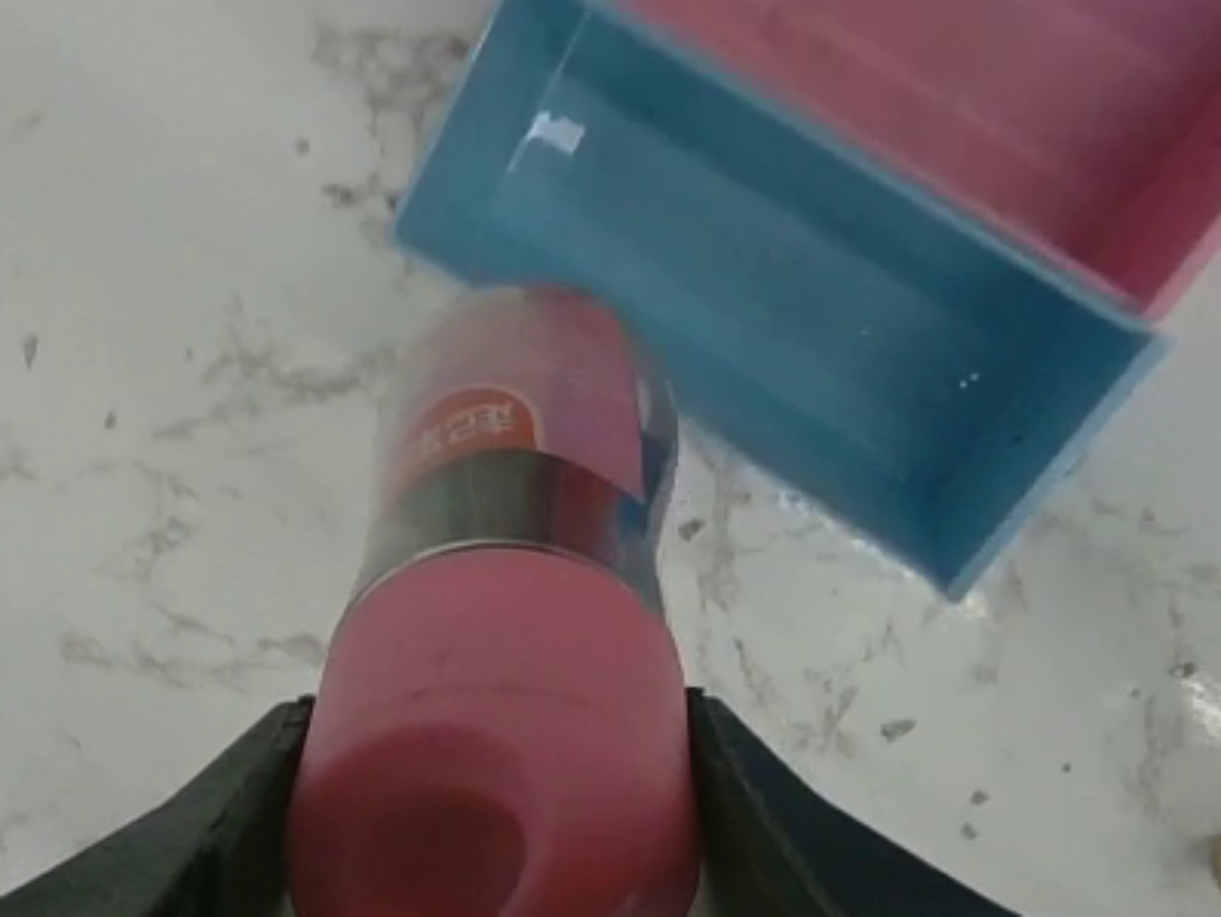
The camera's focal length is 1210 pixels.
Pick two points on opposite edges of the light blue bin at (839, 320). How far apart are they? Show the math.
True size ≈ 16.6 cm
Opposite edges: (463, 84), (1064, 471)
Apparent size = sqrt((1064 - 463)^2 + (471 - 84)^2) = 715 px
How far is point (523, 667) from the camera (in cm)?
11.5
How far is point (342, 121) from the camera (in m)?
0.37
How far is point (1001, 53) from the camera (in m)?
0.31
